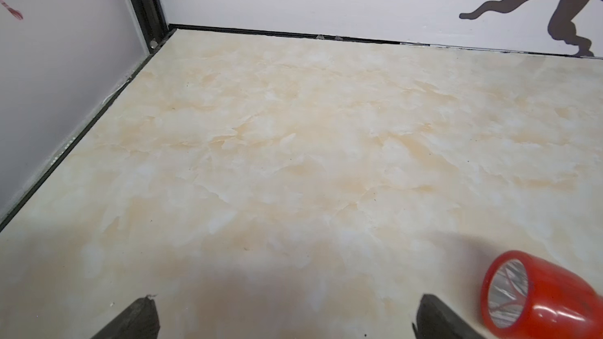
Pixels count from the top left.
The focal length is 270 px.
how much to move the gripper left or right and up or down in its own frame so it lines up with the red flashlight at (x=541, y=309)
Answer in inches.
Right 4.9in, down 1.2in

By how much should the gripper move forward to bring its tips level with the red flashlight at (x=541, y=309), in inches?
0.9in

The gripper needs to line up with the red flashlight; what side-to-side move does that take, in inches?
Right 4.9in

